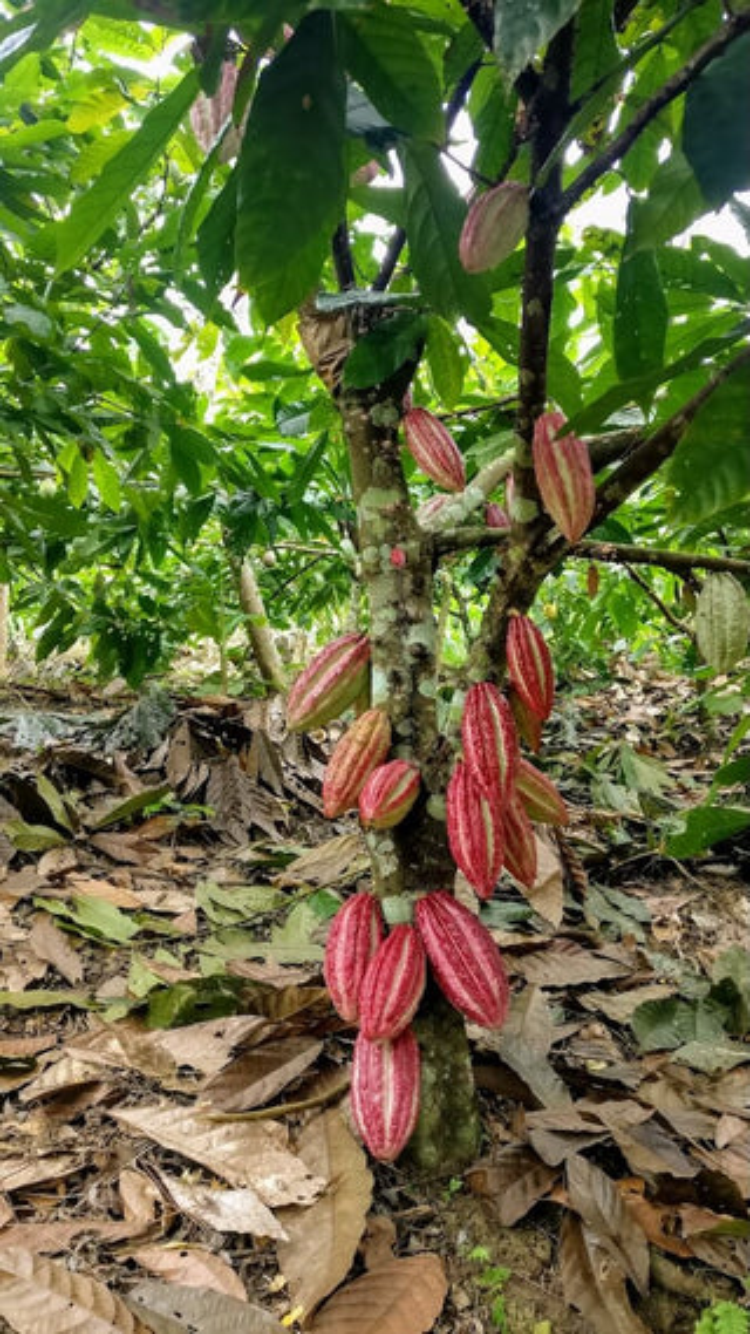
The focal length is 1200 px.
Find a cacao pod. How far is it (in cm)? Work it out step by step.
Position in the image: (462, 960)
Edges: (430, 894), (498, 1028)
Size in the image = √((498 − 430)² + (1028 − 894)²) = 150 px
Real size ≈ 19.1 cm
Distance = focal length × real size / size in the image = 1200 × 19.1 / 150 = 152.8 cm
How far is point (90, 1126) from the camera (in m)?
1.736
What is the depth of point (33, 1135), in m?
1.710
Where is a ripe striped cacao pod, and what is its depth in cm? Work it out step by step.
Position in the image: (474, 831)
Edges: (460, 760), (486, 896)
Size in the image = √((486 − 460)² + (896 − 760)²) = 138 px
Real size ≈ 16.7 cm
Distance = focal length × real size / size in the image = 1200 × 16.7 / 138 = 145.2 cm
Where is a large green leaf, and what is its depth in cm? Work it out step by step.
Position in the image: (291, 169)
Edges: (270, 322), (315, 15)
Size in the image = √((315 − 270)² + (322 − 15)²) = 310 px
Real size ≈ 25.1 cm
Distance = focal length × real size / size in the image = 1200 × 25.1 / 310 = 97.2 cm
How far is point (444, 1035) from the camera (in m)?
1.653
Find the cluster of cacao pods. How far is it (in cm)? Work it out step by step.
Position in the image: (397, 995)
Edges: (371, 1152), (434, 892)
Size in the image = √((434 − 371)² + (1152 − 892)²) = 268 px
Real size ≈ 34.2 cm
Distance = focal length × real size / size in the image = 1200 × 34.2 / 268 = 153.1 cm
